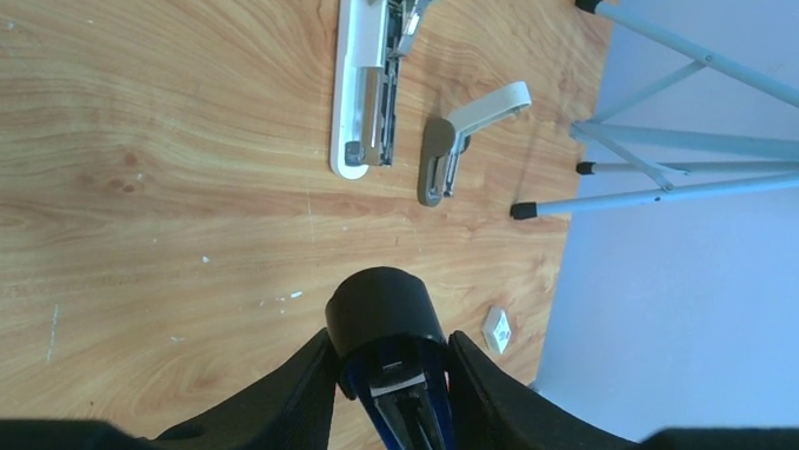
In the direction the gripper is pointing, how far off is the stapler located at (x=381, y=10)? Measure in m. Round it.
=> 0.19
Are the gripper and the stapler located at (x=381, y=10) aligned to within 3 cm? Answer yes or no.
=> yes
